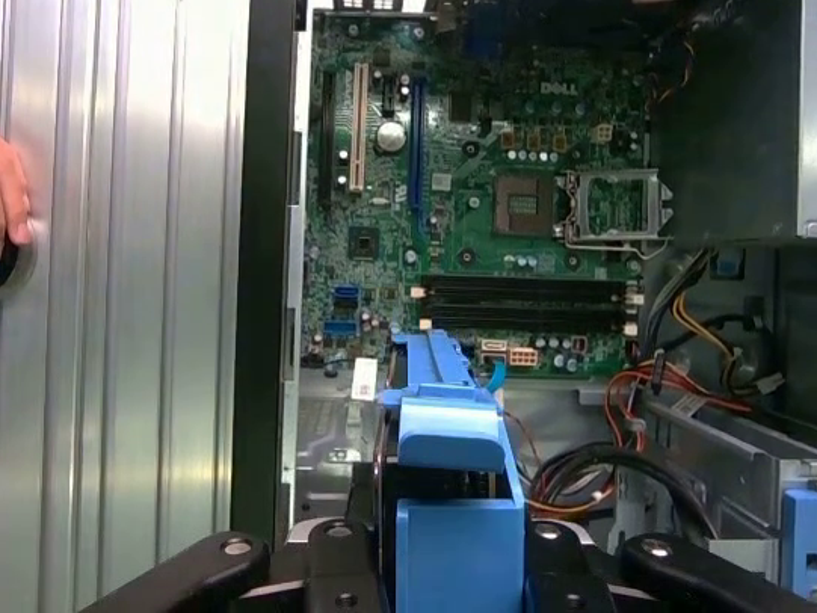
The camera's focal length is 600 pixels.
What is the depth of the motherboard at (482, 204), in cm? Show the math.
Physical size: about 21.4 cm
Opposite edges: (476, 363), (489, 60)
Size in pixels = sqrt((489 - 476)^2 + (363 - 60)^2) = 303 px
Depth = focal length * physical size / size in pixels = 600 * 21.4 / 303 = 42.4 cm
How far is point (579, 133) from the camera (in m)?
0.42
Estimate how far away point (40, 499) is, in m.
0.41
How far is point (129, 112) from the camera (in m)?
0.42
